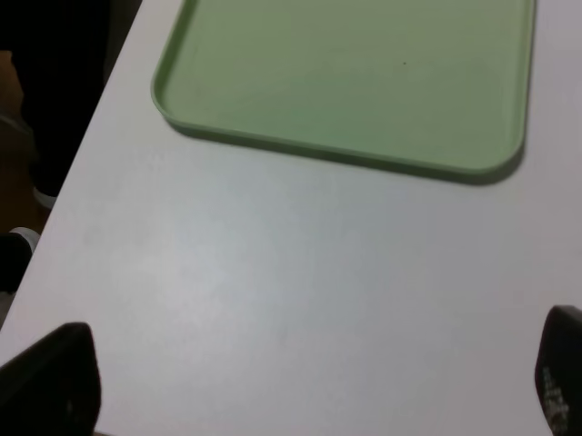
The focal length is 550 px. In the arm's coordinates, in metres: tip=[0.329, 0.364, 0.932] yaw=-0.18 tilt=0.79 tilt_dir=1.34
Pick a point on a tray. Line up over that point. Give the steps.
Tray: at (403, 85)
Going straight down, the gripper lands at: (286, 410)
Gap right in the picture ≈ 0.085 m
Gap up in the picture ≈ 0.221 m
Picture right, in the arm's axes = (cos(yaw), sin(yaw)) = (cos(-0.18), sin(-0.18)) = (0.984, -0.179)
Picture up, in the arm's axes = (-sin(yaw), cos(yaw)) = (0.179, 0.984)
Move = gap right * picture right + gap up * picture up = 0.085 * (0.984, -0.179) + 0.221 * (0.179, 0.984) = (0.123, 0.202) m
New position = tip + move = (0.329, 0.364) + (0.123, 0.202) = (0.452, 0.566) m
Distance to move = sqrt(0.123^2 + 0.202^2) = 0.237 m
Lined up already (within 0.02 m)? 0.237 >= 0.02, so no
